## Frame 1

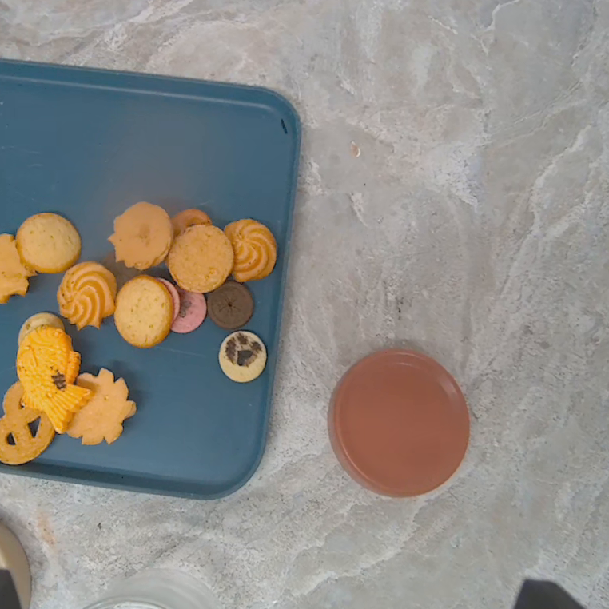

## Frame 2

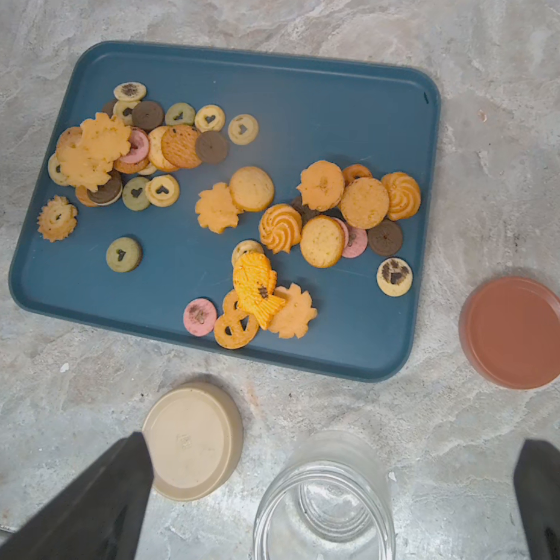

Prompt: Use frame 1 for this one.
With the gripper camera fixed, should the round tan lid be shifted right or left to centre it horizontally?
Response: left

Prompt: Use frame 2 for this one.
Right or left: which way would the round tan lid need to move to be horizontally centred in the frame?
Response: right

